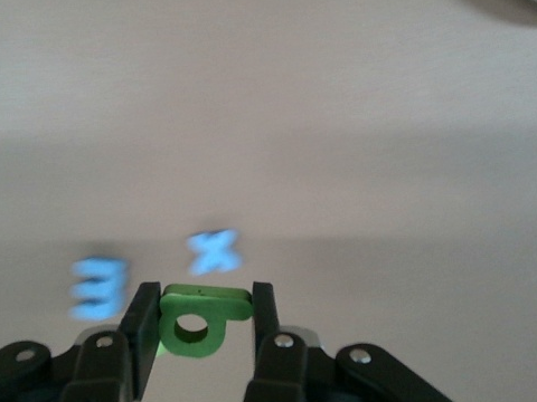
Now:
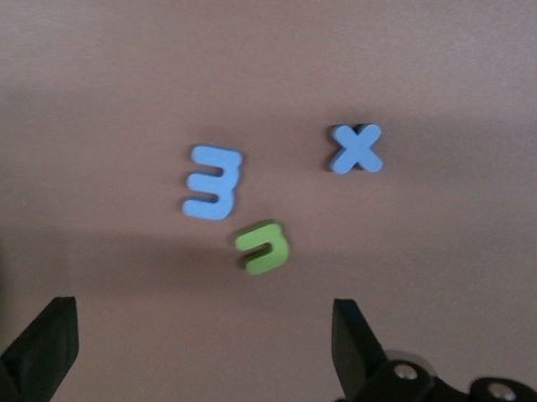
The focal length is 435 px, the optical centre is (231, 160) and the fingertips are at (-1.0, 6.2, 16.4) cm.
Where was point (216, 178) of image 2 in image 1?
[101, 284]
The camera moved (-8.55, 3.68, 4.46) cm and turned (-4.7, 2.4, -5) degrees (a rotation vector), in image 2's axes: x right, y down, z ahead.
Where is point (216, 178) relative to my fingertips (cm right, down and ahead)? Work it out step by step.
Same point in image 1: (101, 284)
Lens distortion: small
Corrected for the turn = (101, 284) rotated by (4.7, -2.4, 5) degrees = (75, 235)
Shift in x = 75 − 216 = -141 px
Pixels from centre = 75 − 231 = -156 px
Depth = (focal length × move right − pixels from centre × move ahead) / shift = (435 × (-8.55) − (-156) × 4.46) / (-141) = (-3719.25 − (-695.76)) / (-141) = -3023.49 / (-141) = 21.4 cm
Right of the camera = (x − centre x) × depth / focal length = (216 − 231) × 21.4 / 435 = -0.7 cm
Down from the camera = (y − centre y) × depth / focal length = (178 − 160) × 21.4 / 435 = 0.9 cm
From the fingertips = (right, down, depth) − fingertips = (-0.7, 0.9, 21.4) − (-1.0, 6.2, 16.4) = (0.3, -5.3, 5.0) cm
Between the fingers? no
